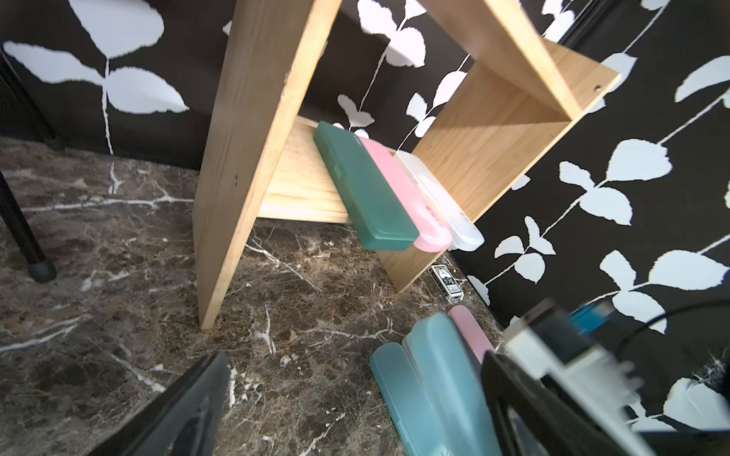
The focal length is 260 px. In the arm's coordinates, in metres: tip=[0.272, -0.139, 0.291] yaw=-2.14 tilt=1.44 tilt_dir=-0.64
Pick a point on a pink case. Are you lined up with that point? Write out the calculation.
Pink case: pixel (434, 239)
Where the gripper would land if it went straight down: below the picture
Error right in the picture ≈ 0.134 m
Error up in the picture ≈ 0.199 m
Picture right, in the arm's axes = (cos(yaw), sin(yaw)) = (cos(-2.14), sin(-2.14)) = (-0.539, -0.842)
Picture up, in the arm's axes = (-sin(yaw), cos(yaw)) = (0.842, -0.539)
Move = error right × picture right + error up × picture up = 0.134 × (-0.539, -0.842) + 0.199 × (0.842, -0.539) = (0.095, -0.220) m
Target = tip + move = (0.272, -0.139) + (0.095, -0.220) = (0.367, -0.359) m
Length of the move = √(0.095² + (-0.220)²) = 0.240 m
Lined up (within 0.02 m)? 0.240 ≥ 0.02, so no
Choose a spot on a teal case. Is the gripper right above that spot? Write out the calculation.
Teal case: pixel (383, 225)
Where the gripper would land if it went straight down: below the picture
Error right in the picture ≈ 0.050 m
Error up in the picture ≈ 0.163 m
Picture right, in the arm's axes = (cos(yaw), sin(yaw)) = (cos(-2.14), sin(-2.14)) = (-0.539, -0.842)
Picture up, in the arm's axes = (-sin(yaw), cos(yaw)) = (0.842, -0.539)
Move = error right × picture right + error up × picture up = 0.050 × (-0.539, -0.842) + 0.163 × (0.842, -0.539) = (0.110, -0.130) m
Target = tip + move = (0.272, -0.139) + (0.110, -0.130) = (0.382, -0.269) m
Length of the move = √(0.110² + (-0.130)²) = 0.170 m
Lined up (within 0.02 m)? 0.170 ≥ 0.02, so no
